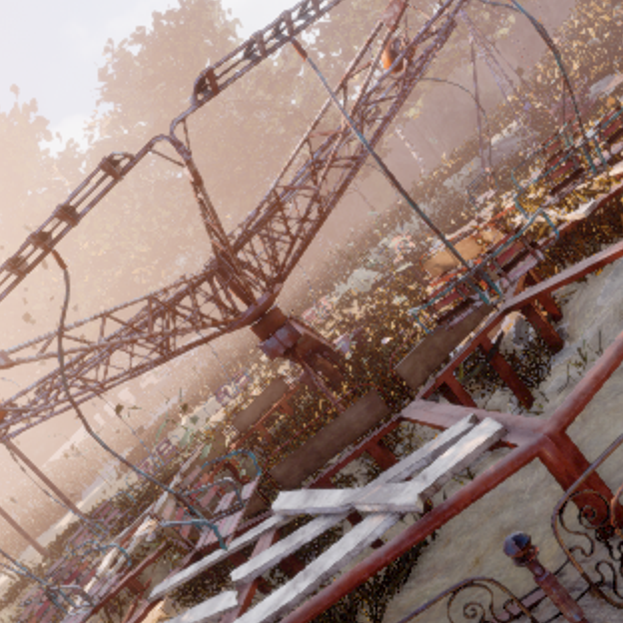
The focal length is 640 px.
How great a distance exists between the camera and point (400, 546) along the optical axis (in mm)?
4268

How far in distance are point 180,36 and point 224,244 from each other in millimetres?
61565

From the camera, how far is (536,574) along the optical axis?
10.7 ft

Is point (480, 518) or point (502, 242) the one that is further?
point (480, 518)

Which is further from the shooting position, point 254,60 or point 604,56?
point 604,56

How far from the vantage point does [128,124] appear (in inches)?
3288

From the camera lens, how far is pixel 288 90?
60.6 metres

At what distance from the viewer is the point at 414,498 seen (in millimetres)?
4289

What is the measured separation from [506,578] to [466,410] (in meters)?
1.48

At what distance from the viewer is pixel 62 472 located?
5153 cm

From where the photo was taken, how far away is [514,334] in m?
9.55

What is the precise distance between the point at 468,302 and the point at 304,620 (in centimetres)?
294

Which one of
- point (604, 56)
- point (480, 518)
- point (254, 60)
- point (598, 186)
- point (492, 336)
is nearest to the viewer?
point (254, 60)

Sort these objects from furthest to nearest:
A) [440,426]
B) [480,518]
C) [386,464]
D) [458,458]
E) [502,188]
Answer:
1. [502,188]
2. [386,464]
3. [480,518]
4. [440,426]
5. [458,458]

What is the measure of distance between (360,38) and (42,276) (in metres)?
40.4

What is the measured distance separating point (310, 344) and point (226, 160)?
176ft

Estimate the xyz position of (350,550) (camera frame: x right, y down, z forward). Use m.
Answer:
(0.29, 1.79, 4.55)

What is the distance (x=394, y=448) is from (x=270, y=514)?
256cm

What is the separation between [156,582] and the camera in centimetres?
1228

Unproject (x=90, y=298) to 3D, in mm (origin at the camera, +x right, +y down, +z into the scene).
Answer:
(-21662, -870, 63199)

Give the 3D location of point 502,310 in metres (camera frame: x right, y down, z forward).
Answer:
(2.17, 0.05, 7.49)

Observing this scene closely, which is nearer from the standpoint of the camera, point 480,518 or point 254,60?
point 254,60

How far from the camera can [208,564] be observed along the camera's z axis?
682cm
